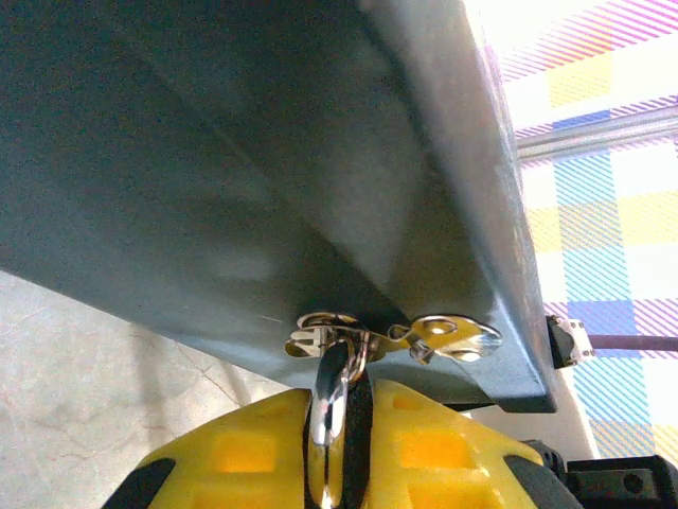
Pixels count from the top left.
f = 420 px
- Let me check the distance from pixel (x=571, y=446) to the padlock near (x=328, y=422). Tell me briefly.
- Just about 15.7 cm.
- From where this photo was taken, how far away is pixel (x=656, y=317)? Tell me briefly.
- 61.0 cm.
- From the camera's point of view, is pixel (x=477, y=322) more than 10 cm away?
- No.
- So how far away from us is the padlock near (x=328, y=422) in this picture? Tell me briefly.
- Close to 6.9 cm.
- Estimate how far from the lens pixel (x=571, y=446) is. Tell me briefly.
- Pixel (x=571, y=446) sits about 17.5 cm away.
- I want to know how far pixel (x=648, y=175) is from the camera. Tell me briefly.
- 69.2 cm, roughly.
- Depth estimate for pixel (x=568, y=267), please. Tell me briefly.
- 69.8 cm from the camera.
